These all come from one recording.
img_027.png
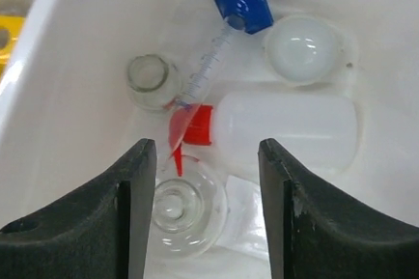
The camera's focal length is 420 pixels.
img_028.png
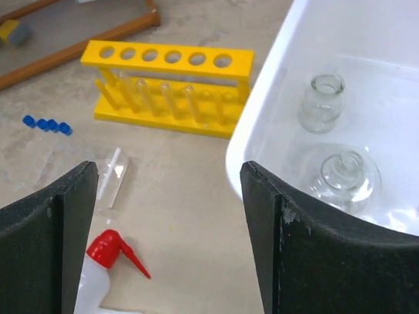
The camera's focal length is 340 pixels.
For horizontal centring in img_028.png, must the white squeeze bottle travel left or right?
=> right
